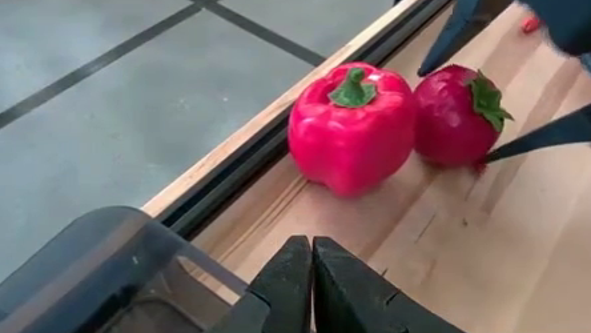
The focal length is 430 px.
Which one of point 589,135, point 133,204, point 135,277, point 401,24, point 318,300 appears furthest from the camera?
point 133,204

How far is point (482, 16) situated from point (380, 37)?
11.5 centimetres

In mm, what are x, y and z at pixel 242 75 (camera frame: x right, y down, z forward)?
(-208, -355, 1692)

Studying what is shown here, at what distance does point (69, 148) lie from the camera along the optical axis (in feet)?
4.642

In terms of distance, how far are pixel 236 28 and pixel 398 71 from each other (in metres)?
1.638

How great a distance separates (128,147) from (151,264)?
131.6 cm

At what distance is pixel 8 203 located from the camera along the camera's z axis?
1.267 meters

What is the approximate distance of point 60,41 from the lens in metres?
1.788

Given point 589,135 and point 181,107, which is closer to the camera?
point 589,135

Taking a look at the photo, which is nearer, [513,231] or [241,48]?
[513,231]

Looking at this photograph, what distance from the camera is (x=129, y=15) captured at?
76.21 inches

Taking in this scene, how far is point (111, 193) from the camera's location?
1304 millimetres

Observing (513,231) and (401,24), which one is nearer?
(513,231)

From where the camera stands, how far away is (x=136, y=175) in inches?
53.34

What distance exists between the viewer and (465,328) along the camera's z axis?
9.72 inches

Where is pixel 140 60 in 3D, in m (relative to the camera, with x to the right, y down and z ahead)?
(-0.629, -0.427, 1.729)

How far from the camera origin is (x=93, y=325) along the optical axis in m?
0.220

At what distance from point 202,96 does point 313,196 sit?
1385mm

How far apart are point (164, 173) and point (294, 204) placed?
3.764ft

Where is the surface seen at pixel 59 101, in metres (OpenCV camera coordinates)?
(-0.876, -0.239, 1.558)

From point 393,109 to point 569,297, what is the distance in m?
0.155

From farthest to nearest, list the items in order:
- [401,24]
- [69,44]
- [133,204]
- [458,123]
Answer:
[69,44], [133,204], [401,24], [458,123]

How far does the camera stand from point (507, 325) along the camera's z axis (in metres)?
0.249
